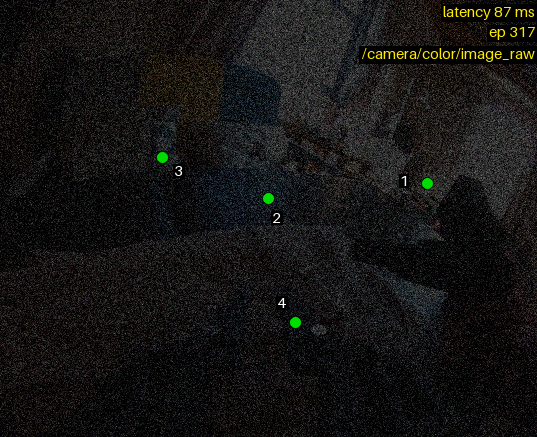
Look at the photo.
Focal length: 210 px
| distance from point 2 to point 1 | 118 inches |
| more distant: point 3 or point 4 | Point 3 |
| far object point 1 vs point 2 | Point 1 |
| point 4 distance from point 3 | 30 inches |
